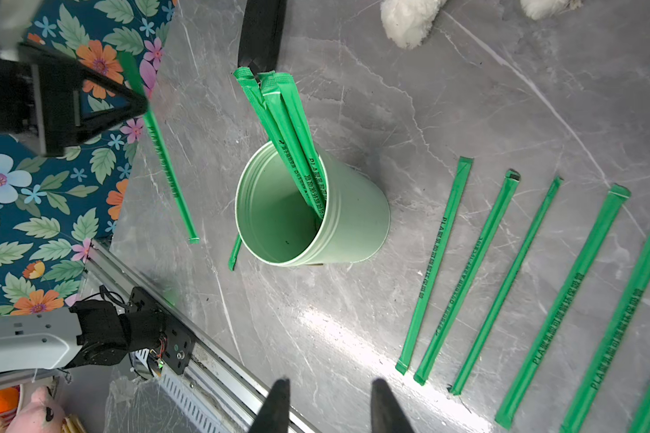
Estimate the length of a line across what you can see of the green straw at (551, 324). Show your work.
True size: about 23.5 cm
Endpoints: (500, 424), (622, 187)
Size in the image = sqrt((622 - 500)^2 + (424 - 187)^2) = 267 px
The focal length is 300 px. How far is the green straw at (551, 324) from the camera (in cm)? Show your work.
Depth = focal length * true size / size in the image = 300 * 23.5 / 267 = 26.4 cm
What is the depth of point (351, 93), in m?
0.409
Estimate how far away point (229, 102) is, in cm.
52.9
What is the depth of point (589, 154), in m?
0.279
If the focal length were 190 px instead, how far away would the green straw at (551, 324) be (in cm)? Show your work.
Depth = focal length * true size / size in the image = 190 * 23.5 / 267 = 16.7 cm
